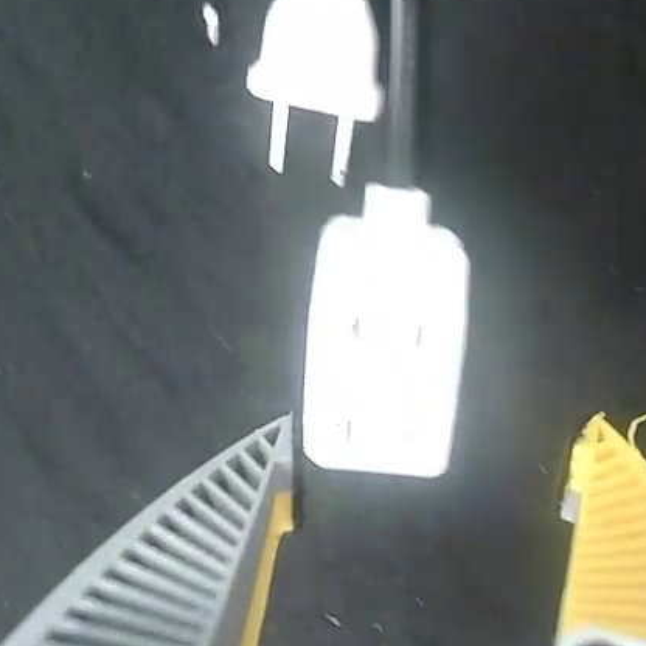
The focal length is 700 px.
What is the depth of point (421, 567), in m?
0.17
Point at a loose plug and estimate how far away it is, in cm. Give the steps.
Location: (316, 52)
Opposite edges: (247, 81), (376, 81)
Apparent size = 376 - 247 = 129 px
Physical size: about 2.3 cm
Distance from the camera = focal length * physical size / apparent size = 700 * 2.3 / 129 = 12.5 cm
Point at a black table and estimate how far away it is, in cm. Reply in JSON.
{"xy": [81, 286], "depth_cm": 15.4}
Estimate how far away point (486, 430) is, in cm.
16.0
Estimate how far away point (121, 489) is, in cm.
17.1
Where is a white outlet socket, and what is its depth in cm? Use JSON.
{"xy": [382, 351], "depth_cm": 13.3}
